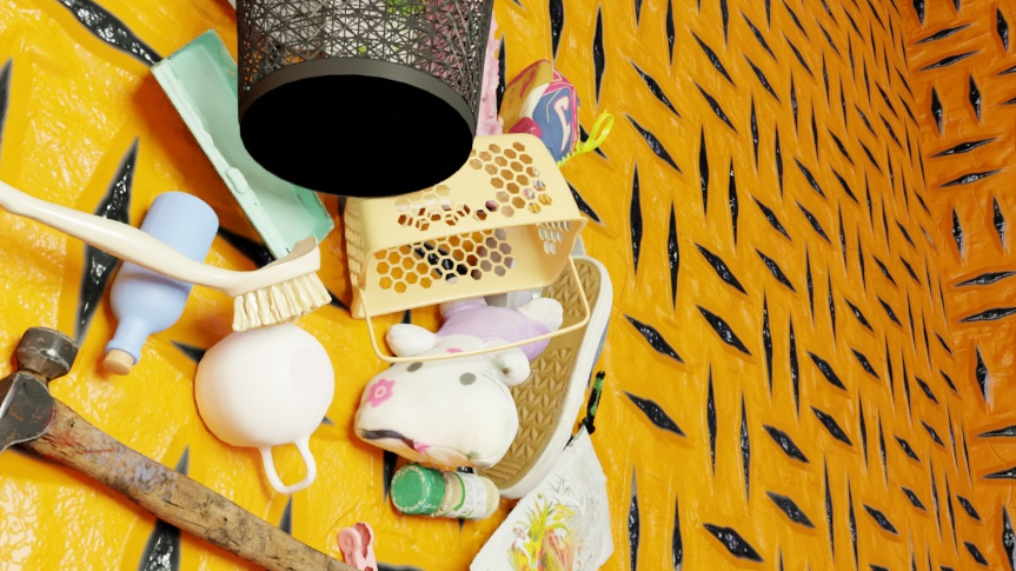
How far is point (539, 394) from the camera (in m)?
0.961
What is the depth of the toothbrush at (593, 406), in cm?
107.0
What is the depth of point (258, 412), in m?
0.718
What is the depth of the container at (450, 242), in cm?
87.9
